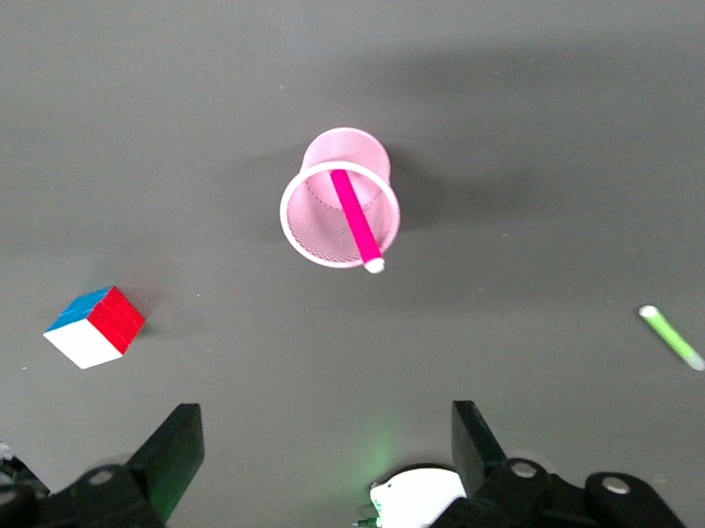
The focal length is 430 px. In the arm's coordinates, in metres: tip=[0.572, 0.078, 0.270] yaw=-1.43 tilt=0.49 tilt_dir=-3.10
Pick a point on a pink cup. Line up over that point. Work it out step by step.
Pink cup: at (314, 222)
Spot straight below the gripper: (355, 209)
Gap right in the picture ≈ -0.039 m
Gap up in the picture ≈ -0.031 m
Picture right, in the arm's axes = (cos(yaw), sin(yaw)) = (cos(-1.43), sin(-1.43)) = (0.140, -0.990)
Picture up, in the arm's axes = (-sin(yaw), cos(yaw)) = (0.990, 0.140)
Move = gap right × picture right + gap up × picture up = -0.039 × (0.140, -0.990) + (-0.031) × (0.990, 0.140) = (-0.036, 0.034) m
Target = tip + move = (0.572, 0.078) + (-0.036, 0.034) = (0.536, 0.112) m
Length of the move = √((-0.036)² + 0.034²) = 0.050 m
Lined up already (within 0.02 m)? 0.050 ≥ 0.02, so no
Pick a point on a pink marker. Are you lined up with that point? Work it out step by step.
Pink marker: at (364, 235)
Spot straight below the gripper: (355, 209)
Gap right in the picture ≈ 0.008 m
Gap up in the picture ≈ -0.015 m
Picture right, in the arm's axes = (cos(yaw), sin(yaw)) = (cos(-1.43), sin(-1.43)) = (0.140, -0.990)
Picture up, in the arm's axes = (-sin(yaw), cos(yaw)) = (0.990, 0.140)
Move = gap right × picture right + gap up × picture up = 0.008 × (0.140, -0.990) + (-0.015) × (0.990, 0.140) = (-0.014, -0.010) m
Target = tip + move = (0.572, 0.078) + (-0.014, -0.010) = (0.558, 0.068) m
Length of the move = √((-0.014)² + (-0.010)²) = 0.017 m
Lined up (within 0.02 m)? 0.017 < 0.02, so yes
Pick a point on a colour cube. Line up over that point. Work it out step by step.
Colour cube: at (94, 332)
Spot straight below the gripper: (355, 209)
Gap right in the picture ≈ -0.285 m
Gap up in the picture ≈ -0.161 m
Picture right, in the arm's axes = (cos(yaw), sin(yaw)) = (cos(-1.43), sin(-1.43)) = (0.140, -0.990)
Picture up, in the arm's axes = (-sin(yaw), cos(yaw)) = (0.990, 0.140)
Move = gap right × picture right + gap up × picture up = -0.285 × (0.140, -0.990) + (-0.161) × (0.990, 0.140) = (-0.199, 0.260) m
Target = tip + move = (0.572, 0.078) + (-0.199, 0.260) = (0.373, 0.338) m
Length of the move = √((-0.199)² + 0.260²) = 0.327 m
Lined up already (within 0.02 m)? 0.327 ≥ 0.02, so no
